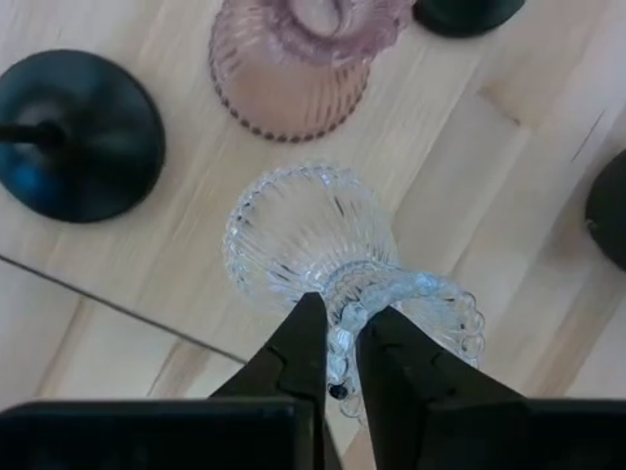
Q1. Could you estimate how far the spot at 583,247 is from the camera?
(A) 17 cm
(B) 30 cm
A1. B

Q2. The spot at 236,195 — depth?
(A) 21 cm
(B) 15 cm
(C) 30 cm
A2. A

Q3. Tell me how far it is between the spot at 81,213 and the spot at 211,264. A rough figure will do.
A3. 7 cm.

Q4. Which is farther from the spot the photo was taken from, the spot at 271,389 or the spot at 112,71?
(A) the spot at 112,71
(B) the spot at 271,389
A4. A

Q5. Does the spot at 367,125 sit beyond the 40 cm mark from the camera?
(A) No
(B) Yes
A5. A

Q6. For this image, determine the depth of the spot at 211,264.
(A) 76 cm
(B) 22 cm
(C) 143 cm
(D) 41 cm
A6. B

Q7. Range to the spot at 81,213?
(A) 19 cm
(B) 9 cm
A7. A

